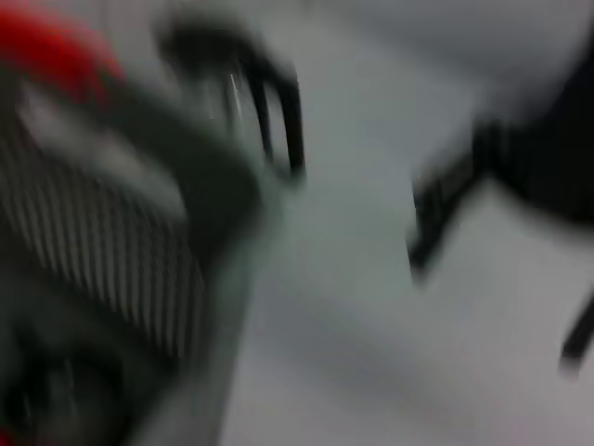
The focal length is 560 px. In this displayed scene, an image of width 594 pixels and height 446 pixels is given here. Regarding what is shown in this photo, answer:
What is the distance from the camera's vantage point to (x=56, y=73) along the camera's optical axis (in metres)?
0.29

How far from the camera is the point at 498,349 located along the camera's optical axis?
1.430ft

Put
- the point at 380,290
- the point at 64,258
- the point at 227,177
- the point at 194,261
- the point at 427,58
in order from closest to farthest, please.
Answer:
the point at 227,177, the point at 194,261, the point at 64,258, the point at 380,290, the point at 427,58

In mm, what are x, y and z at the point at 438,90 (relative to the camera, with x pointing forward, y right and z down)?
(666, 173, -160)

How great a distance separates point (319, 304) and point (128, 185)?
185 mm

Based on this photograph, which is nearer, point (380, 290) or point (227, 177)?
point (227, 177)

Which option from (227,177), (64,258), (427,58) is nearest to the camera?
(227,177)

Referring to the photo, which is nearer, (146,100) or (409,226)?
(146,100)

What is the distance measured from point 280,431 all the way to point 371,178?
0.27m

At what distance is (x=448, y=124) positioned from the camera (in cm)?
62.5

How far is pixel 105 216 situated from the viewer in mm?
340

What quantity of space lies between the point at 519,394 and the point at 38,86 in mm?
372

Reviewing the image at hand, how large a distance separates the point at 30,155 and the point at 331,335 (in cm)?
23.6

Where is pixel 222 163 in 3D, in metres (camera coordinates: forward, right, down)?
(0.260, -0.031, -0.029)

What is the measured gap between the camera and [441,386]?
40.6 centimetres

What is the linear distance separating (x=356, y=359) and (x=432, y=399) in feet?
0.19

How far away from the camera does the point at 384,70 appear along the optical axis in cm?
67.5

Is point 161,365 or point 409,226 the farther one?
point 409,226

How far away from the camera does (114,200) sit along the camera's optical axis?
328 mm

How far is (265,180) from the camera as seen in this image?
0.23 metres

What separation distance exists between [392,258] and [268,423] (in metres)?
0.18

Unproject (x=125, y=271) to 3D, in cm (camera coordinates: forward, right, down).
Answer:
(35.9, -10.4, 2.8)

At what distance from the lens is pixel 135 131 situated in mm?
287
